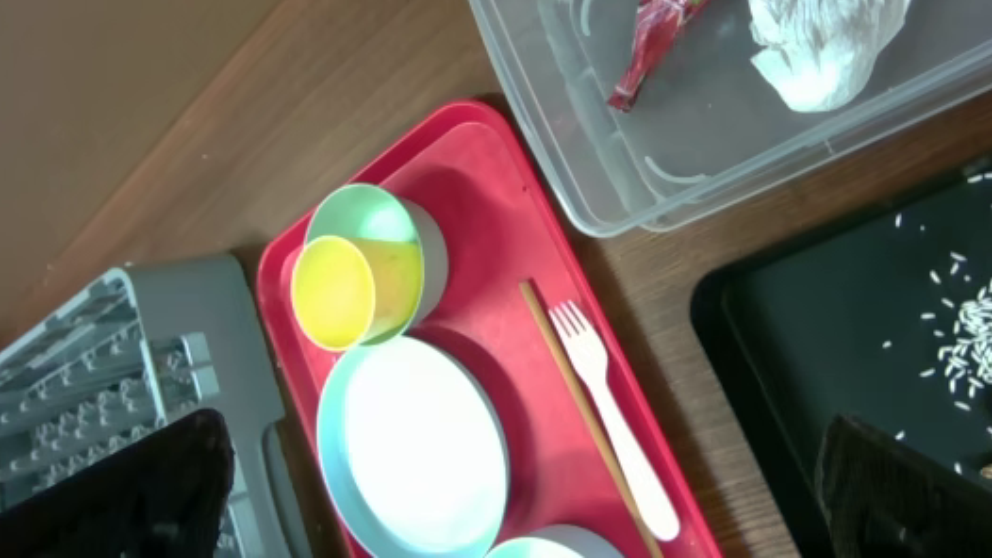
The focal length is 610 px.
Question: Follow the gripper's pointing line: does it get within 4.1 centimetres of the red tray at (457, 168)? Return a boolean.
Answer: False

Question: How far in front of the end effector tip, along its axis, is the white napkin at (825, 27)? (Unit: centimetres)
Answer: 23.8 centimetres.

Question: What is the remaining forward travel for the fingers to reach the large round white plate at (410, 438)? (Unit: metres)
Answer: 0.292 metres.

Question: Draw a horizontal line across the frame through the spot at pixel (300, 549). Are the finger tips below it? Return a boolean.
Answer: False.

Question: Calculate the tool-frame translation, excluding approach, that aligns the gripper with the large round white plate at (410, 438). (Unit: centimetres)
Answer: 9.2 centimetres left, 28.7 centimetres down.

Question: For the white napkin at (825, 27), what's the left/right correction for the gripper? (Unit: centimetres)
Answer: 14.5 centimetres right.

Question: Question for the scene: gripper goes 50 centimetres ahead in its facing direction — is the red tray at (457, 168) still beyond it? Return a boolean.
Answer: False

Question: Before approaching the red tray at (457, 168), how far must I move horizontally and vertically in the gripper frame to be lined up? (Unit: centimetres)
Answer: 5.2 centimetres left, 8.5 centimetres down.

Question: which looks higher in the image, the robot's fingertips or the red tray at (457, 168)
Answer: The red tray at (457, 168).

